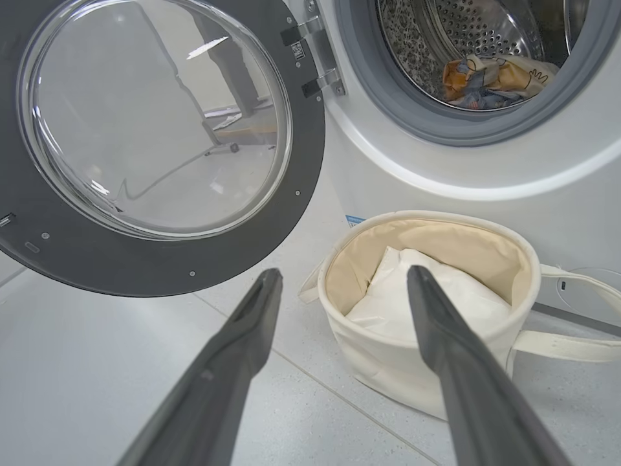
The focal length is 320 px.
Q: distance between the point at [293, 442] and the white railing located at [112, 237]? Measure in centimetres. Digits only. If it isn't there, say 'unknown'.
unknown

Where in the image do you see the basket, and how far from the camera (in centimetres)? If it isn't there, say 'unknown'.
[385, 369], 45.8 cm

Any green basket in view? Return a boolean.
false

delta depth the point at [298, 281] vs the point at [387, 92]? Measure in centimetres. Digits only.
39.4

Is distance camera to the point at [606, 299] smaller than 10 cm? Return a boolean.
false

